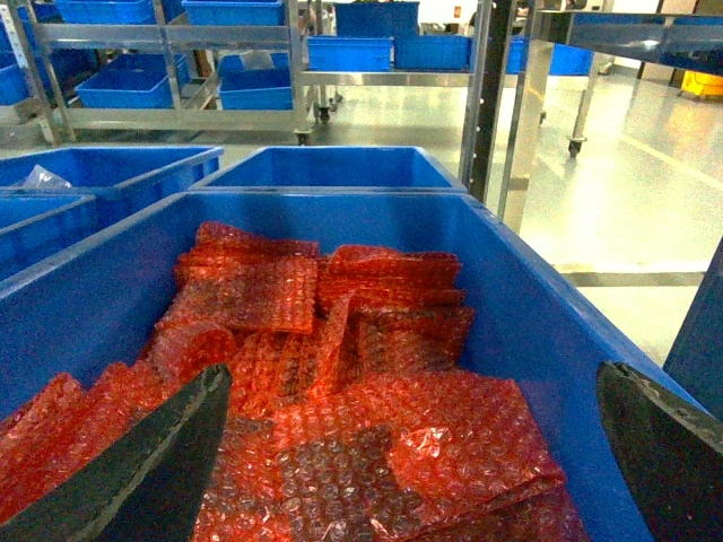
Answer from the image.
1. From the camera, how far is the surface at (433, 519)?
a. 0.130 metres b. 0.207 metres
b
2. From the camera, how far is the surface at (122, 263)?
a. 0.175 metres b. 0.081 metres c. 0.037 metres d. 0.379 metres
d
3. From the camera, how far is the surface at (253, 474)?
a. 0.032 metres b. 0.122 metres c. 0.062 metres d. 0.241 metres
d
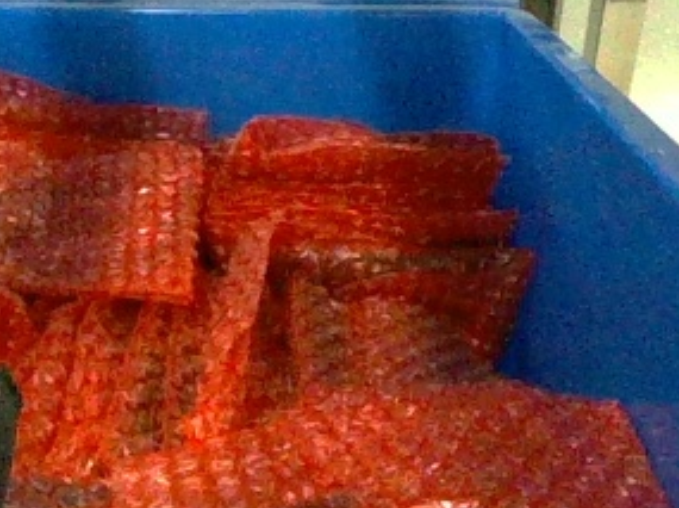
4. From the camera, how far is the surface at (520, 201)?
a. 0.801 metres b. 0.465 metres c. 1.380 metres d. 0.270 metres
b
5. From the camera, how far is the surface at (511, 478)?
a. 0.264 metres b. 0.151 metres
a
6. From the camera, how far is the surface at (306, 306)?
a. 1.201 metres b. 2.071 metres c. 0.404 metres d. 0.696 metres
c
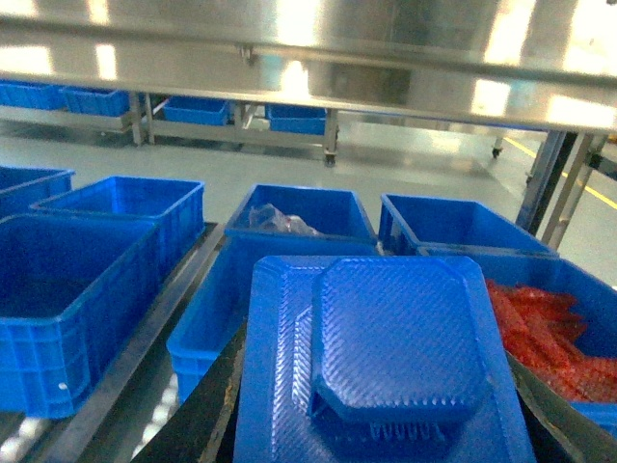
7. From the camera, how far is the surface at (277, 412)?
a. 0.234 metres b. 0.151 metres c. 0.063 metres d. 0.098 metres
c
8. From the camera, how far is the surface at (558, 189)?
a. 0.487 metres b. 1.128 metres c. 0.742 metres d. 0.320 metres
b
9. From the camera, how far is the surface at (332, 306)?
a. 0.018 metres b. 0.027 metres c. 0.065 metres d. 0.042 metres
c
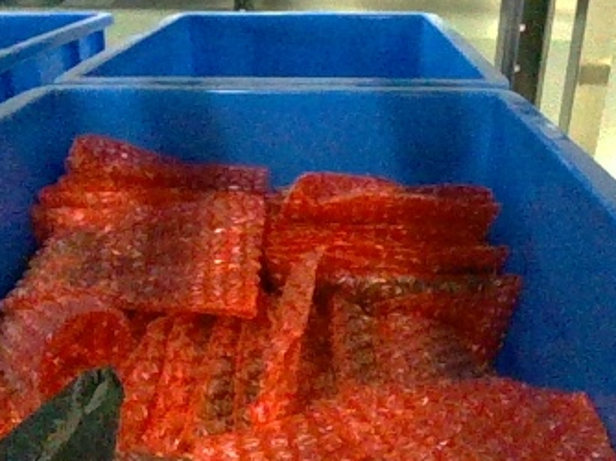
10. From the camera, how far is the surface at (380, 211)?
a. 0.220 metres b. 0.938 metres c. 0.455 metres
c
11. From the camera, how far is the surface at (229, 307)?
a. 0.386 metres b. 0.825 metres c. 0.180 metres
a
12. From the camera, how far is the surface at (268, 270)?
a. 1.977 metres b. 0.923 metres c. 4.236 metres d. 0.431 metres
d
